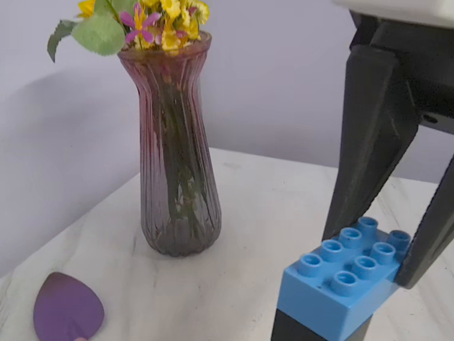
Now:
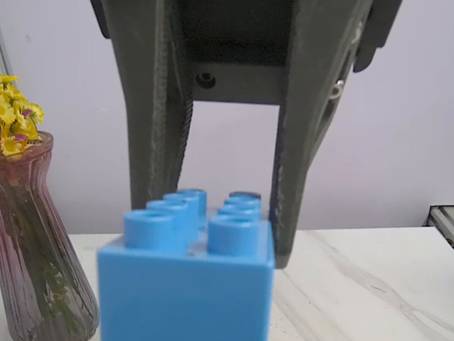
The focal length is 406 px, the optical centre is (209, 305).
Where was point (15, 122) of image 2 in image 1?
[179, 17]
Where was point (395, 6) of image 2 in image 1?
moved
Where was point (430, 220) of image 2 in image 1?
out of view
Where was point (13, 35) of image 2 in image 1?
out of view
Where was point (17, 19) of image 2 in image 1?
out of view
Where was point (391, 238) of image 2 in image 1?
out of view
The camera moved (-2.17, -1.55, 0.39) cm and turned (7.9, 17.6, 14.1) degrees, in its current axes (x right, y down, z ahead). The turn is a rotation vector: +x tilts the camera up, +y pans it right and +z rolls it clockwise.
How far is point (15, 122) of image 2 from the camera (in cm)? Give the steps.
In image 1: (179, 17)
Lens distortion: small, but non-square pixels can throw off triangulation
Depth by eye ~ 36.7 cm
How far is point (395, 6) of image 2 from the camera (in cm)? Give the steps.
In image 1: it moved, so can't triangulate
Depth by eye ~ 12.9 cm
